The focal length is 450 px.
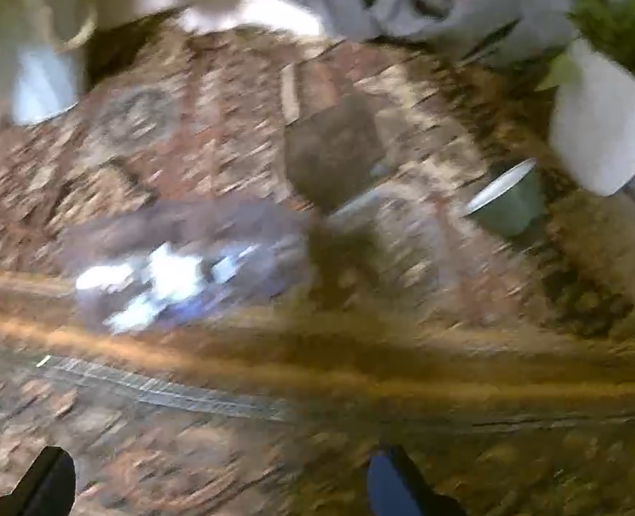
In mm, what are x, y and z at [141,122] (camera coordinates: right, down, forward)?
(-163, -136, 397)

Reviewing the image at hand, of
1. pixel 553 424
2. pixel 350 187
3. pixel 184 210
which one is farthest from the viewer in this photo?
pixel 350 187

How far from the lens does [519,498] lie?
0.219 metres

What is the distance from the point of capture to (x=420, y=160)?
408 mm

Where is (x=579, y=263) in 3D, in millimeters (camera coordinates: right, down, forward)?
(240, -5, 358)

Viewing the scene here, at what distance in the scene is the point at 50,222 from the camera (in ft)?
0.989

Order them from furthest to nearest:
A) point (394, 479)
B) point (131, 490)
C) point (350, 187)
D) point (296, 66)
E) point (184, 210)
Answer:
point (296, 66)
point (350, 187)
point (184, 210)
point (131, 490)
point (394, 479)

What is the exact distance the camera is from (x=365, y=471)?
0.718 ft

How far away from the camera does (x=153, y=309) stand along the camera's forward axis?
216 mm

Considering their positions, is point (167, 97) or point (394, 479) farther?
point (167, 97)

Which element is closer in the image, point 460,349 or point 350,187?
point 460,349

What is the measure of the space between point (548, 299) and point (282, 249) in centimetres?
22.2

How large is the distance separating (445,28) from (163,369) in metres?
0.471

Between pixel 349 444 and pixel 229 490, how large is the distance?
0.069m

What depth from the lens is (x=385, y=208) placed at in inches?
13.99

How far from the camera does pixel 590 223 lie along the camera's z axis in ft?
1.315

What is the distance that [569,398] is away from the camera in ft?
0.881

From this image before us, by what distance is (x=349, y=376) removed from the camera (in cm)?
25.5

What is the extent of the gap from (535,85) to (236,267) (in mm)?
494

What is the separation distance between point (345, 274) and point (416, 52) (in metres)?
0.370

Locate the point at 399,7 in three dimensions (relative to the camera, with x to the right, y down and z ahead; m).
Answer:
(0.111, -0.299, 0.471)

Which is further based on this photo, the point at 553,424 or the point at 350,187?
the point at 350,187

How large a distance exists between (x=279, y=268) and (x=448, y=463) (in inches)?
5.75
